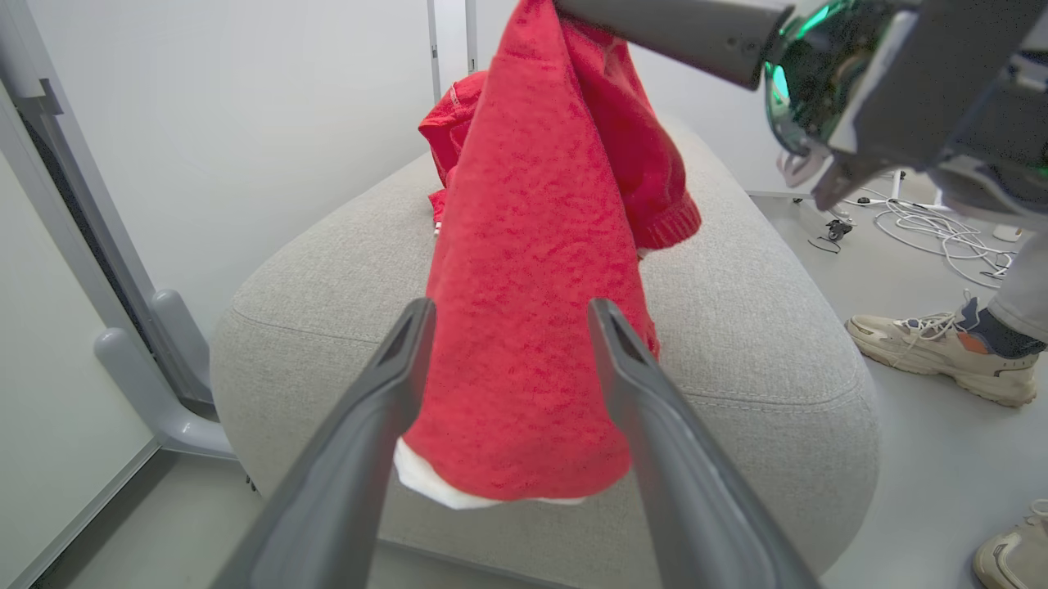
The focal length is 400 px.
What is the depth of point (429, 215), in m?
0.406
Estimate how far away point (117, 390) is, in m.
0.461
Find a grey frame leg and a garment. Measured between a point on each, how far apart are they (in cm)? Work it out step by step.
Grey frame leg: pixel (155, 384), depth ≈ 50.1 cm
Garment: pixel (524, 328), depth ≈ 14.9 cm
Gap in the image plane ≈ 48.8 cm
Depth gap = 50.1 − 14.9 = 35.2 cm
Total distance = √(gap in the image plane² + depth gap²) = √(48.8² + 35.2²) = 60.2 cm
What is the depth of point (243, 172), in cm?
62.3
